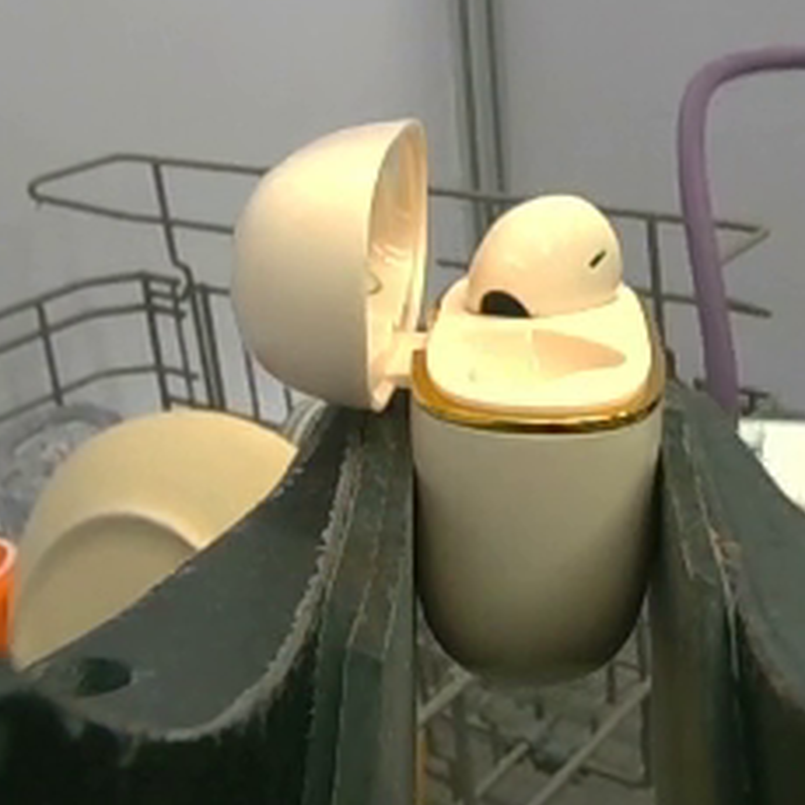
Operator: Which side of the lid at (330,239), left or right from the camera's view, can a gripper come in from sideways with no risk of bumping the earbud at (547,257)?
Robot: left
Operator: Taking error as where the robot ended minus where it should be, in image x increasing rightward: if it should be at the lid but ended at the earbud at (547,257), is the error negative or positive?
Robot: positive
